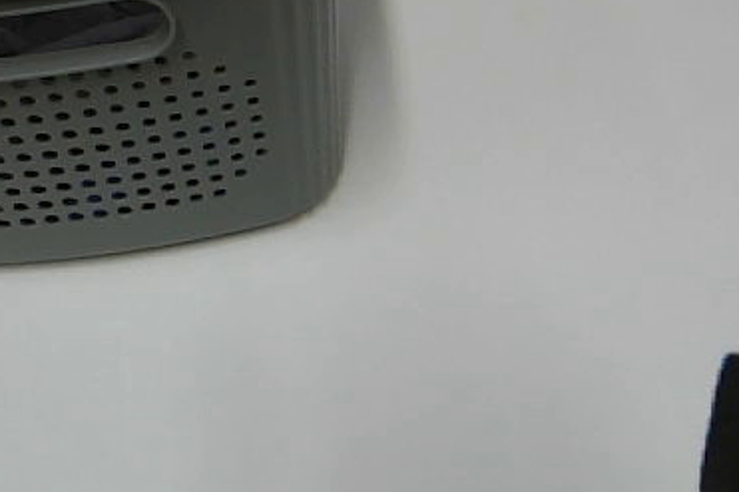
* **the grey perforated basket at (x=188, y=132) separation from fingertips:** 27.4 cm
